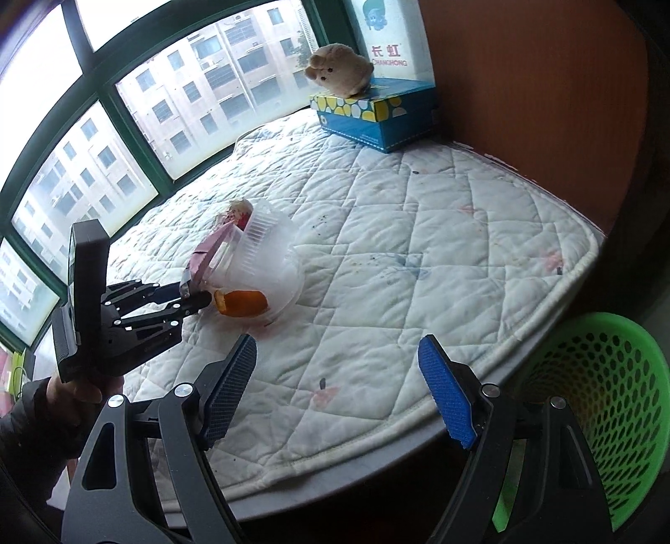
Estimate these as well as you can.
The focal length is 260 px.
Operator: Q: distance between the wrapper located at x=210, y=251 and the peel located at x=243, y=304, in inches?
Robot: 2.3 inches
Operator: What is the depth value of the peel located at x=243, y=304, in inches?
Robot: 8.8 inches
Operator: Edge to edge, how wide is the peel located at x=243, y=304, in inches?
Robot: 1.0 inches
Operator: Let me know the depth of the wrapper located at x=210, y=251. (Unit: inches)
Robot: 8.5 inches
